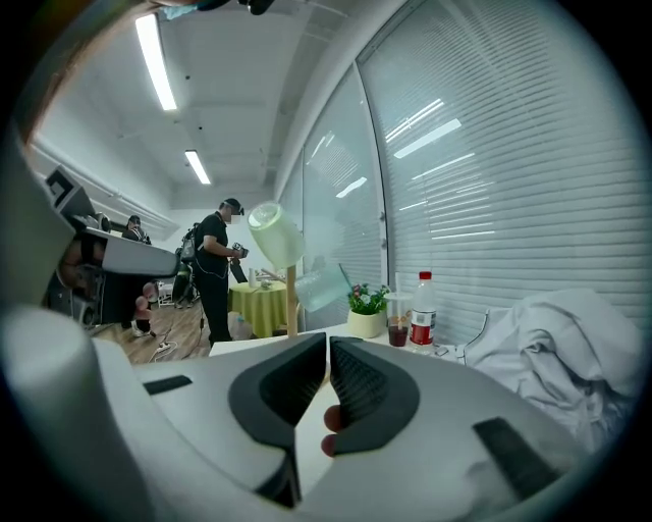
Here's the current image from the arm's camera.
| the pale blue cup near (x=324, y=289) depth from viewpoint | 290 millimeters |
| the pale green cup near (x=276, y=236) camera depth | 211 millimeters |
| depth reading for the surface at (x=427, y=254) | 440 millimeters |
| lens-to-surface at (x=275, y=186) distance | 3693 millimeters |
| the surface at (x=313, y=308) z-depth | 298 millimeters |
| the surface at (x=245, y=306) distance to camera | 1447 millimeters |
